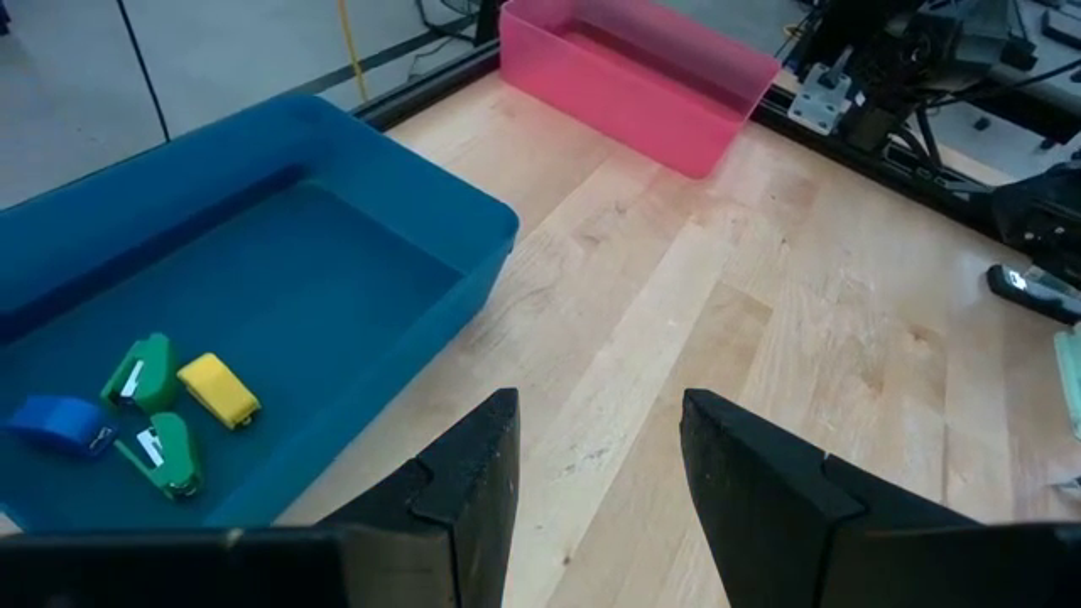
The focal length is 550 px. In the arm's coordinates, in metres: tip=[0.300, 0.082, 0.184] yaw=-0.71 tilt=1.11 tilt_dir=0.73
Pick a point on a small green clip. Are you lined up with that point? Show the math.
Small green clip: at (144, 385)
Where the gripper would land, going straight down: below the picture
Offset right in the picture ~ -0.170 m
Offset up in the picture ~ 0.093 m
Picture right, in the arm's axes = (cos(yaw), sin(yaw)) = (cos(-0.71), sin(-0.71)) = (0.758, -0.652)
Picture up, in the arm's axes = (-sin(yaw), cos(yaw)) = (0.652, 0.758)
Move = offset right * picture right + offset up * picture up = -0.170 * (0.758, -0.652) + 0.093 * (0.652, 0.758) = (-0.068, 0.181) m
Goal = tip + move = (0.300, 0.082) + (-0.068, 0.181) = (0.232, 0.263) m
Distance to move = sqrt((-0.068)**2 + 0.181**2) = 0.193 m
Lined up (within 0.02 m)? 0.193 >= 0.02, so no
